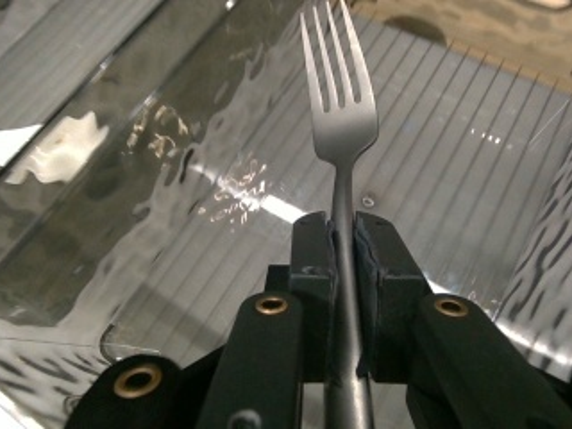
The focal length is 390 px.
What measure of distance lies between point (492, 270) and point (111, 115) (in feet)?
0.579

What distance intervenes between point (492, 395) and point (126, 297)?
17.6 centimetres

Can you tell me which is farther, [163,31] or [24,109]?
[24,109]

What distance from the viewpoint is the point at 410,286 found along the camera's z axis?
0.248 ft

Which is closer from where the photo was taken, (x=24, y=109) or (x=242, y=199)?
(x=242, y=199)

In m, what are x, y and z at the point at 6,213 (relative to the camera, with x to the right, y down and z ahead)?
(-0.096, 0.000, 0.136)

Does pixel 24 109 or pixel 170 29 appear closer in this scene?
pixel 170 29

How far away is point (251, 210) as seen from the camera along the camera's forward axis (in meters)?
0.200

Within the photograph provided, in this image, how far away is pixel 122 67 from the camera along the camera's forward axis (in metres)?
0.147

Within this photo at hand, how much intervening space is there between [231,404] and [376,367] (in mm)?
39

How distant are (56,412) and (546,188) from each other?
8.64 inches

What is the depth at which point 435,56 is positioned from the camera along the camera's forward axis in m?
0.223

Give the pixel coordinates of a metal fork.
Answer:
[336,99]

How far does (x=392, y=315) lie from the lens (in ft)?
0.251

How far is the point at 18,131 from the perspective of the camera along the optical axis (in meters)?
0.232

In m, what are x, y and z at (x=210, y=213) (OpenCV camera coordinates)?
(-0.039, 0.000, 0.202)

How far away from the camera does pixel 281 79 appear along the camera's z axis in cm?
22.1

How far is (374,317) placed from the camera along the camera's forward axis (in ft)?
0.258
